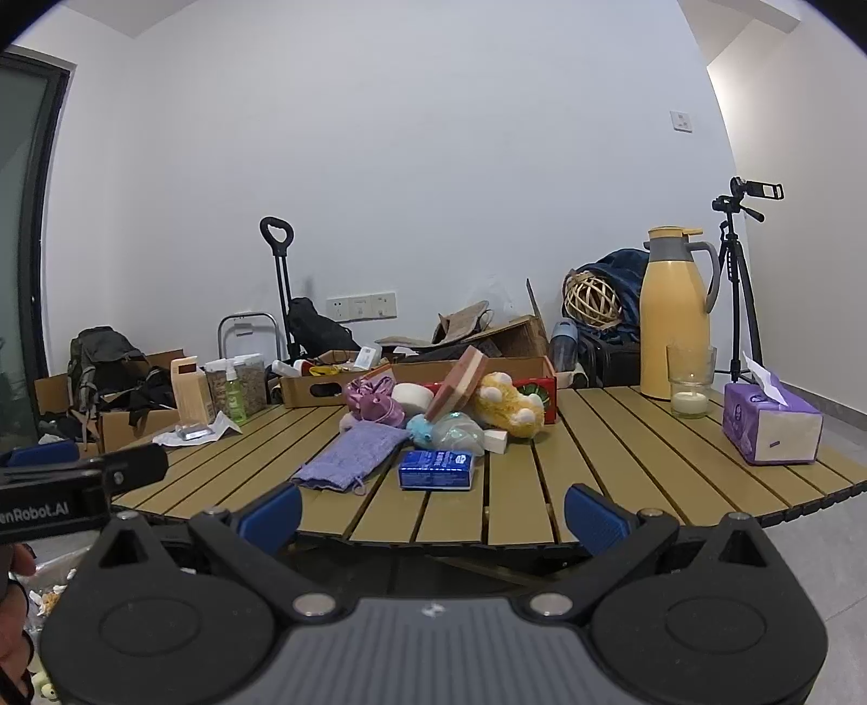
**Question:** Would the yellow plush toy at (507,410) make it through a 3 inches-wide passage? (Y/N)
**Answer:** Y.

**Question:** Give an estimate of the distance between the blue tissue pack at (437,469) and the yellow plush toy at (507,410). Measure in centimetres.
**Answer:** 14.2 centimetres.

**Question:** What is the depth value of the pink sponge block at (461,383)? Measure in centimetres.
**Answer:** 47.9 centimetres.

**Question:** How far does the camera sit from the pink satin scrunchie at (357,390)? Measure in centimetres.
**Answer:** 57.4 centimetres.

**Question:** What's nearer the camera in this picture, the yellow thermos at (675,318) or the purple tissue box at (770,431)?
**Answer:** The purple tissue box.

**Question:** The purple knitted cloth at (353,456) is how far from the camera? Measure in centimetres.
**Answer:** 45.1 centimetres.

